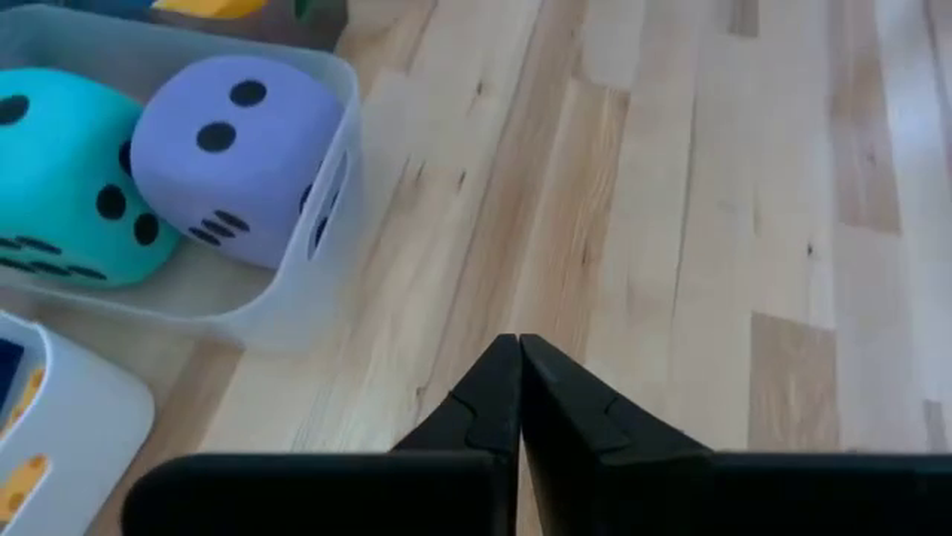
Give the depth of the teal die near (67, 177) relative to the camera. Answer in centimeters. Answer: Somewhere near 20.4 cm.
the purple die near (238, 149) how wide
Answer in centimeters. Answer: roughly 8.1 cm
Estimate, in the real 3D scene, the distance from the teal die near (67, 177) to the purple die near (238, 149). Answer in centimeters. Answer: I'd say 7.4 cm.
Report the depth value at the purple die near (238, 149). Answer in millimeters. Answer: About 207 mm.
